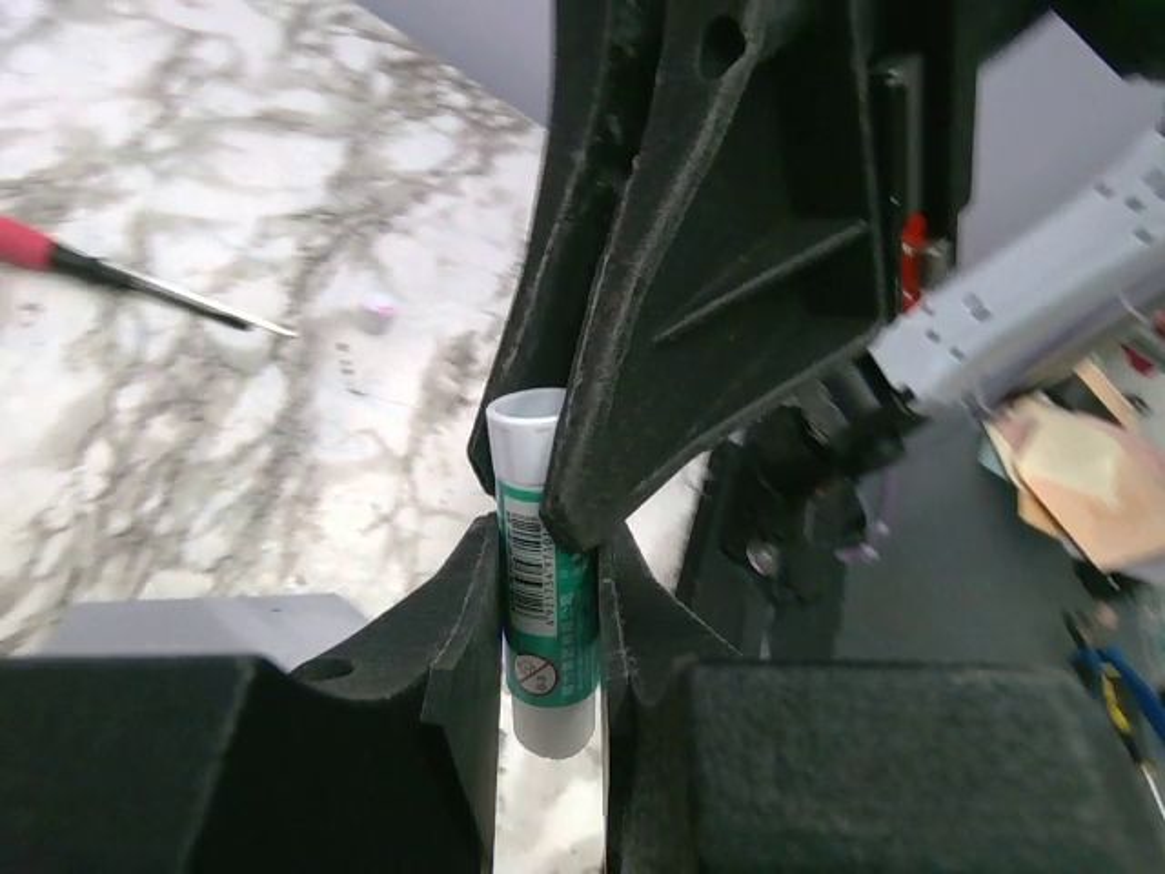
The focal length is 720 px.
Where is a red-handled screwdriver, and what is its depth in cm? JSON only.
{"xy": [26, 246], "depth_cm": 39.1}
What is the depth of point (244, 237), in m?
0.481
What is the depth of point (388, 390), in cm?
47.1
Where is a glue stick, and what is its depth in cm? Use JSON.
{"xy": [556, 709], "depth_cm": 4.1}
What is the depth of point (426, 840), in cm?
5.7
